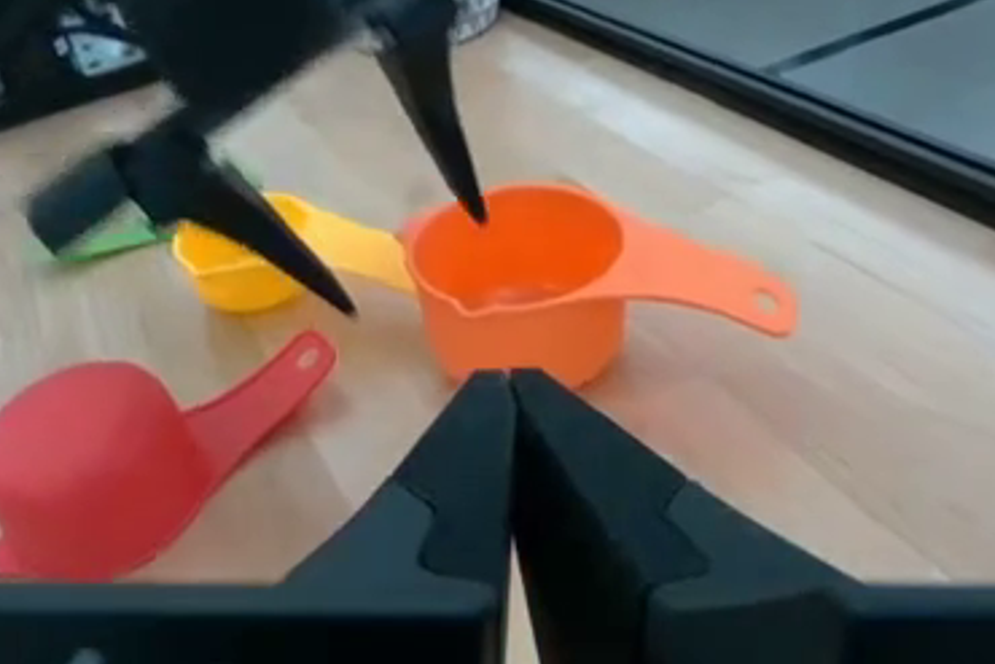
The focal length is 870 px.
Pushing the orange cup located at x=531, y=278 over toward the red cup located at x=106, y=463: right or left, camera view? Left
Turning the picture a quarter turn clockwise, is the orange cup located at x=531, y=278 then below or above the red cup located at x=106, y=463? Below
